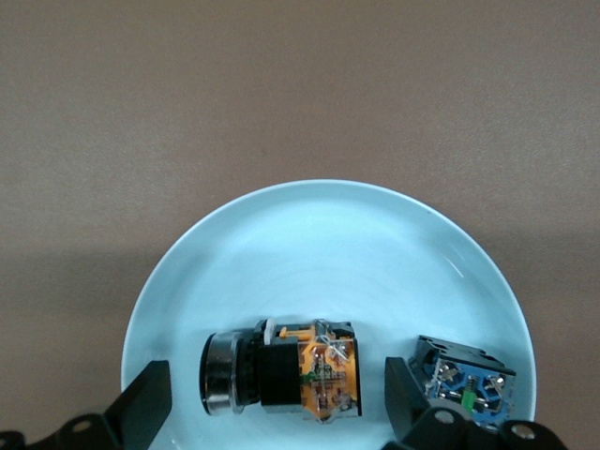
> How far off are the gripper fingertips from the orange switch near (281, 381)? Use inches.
The fingertips are 0.5 inches from the orange switch near (281, 381).
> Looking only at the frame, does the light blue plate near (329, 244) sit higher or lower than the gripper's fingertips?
In the frame, the light blue plate near (329, 244) appears higher than the gripper's fingertips.
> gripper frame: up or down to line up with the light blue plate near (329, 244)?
To aim directly at the light blue plate near (329, 244), the end effector must shift, in its own frame, up.
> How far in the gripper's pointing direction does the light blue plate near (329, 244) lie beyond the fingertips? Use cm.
Close to 1.3 centimetres.
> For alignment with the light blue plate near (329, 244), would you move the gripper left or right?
Right, as far as I can tell.
